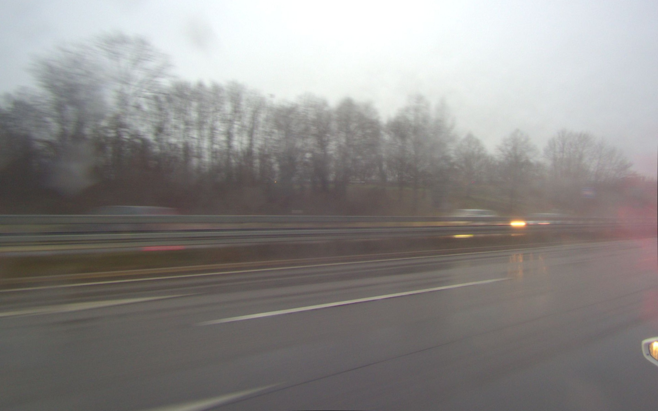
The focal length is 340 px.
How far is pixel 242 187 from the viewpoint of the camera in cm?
3465

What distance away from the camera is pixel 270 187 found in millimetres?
41951

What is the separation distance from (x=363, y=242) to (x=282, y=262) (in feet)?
12.8

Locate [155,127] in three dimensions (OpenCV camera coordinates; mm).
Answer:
(-25490, -11213, 48762)

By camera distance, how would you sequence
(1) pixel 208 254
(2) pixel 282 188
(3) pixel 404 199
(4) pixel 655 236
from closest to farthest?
(1) pixel 208 254 < (4) pixel 655 236 < (2) pixel 282 188 < (3) pixel 404 199

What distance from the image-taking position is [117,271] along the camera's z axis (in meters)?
7.14

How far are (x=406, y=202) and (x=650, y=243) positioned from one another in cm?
4066

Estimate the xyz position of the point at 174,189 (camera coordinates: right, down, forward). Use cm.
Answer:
(-1381, -158, 2963)

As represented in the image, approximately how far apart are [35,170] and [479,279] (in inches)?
1299

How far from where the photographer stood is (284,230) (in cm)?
1002

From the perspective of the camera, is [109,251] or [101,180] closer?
[109,251]

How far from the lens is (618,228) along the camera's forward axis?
19.4 metres

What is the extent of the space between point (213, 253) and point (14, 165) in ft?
81.4

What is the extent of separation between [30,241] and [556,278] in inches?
440

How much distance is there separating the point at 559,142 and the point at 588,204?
3.97m

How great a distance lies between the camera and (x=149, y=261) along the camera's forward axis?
308 inches

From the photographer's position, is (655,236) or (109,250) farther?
(655,236)

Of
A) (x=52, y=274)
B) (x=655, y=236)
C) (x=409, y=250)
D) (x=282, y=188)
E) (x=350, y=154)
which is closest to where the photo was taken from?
(x=52, y=274)

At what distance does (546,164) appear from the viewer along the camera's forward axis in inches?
841

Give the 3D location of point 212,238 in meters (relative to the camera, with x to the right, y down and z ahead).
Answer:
(-3.17, 0.79, 8.98)

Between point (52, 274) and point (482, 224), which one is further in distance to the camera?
point (482, 224)

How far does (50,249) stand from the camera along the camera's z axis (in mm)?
7652

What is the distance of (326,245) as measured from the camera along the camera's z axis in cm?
1052
